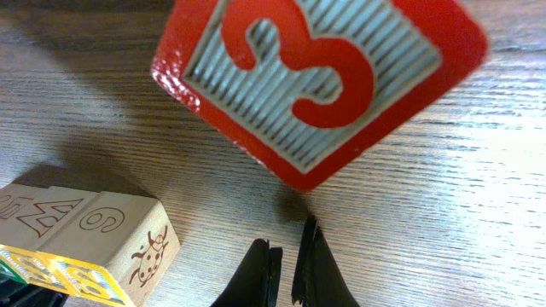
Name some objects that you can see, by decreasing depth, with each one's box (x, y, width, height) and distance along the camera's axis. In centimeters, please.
- wooden toy block: [0, 187, 97, 107], 10.6 cm
- wooden toy block: [38, 192, 142, 114], 9.1 cm

